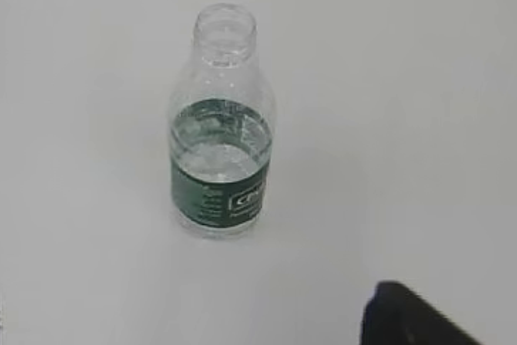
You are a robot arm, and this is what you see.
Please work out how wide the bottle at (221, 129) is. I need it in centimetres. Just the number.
5.6
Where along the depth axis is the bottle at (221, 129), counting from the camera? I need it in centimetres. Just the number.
36.6
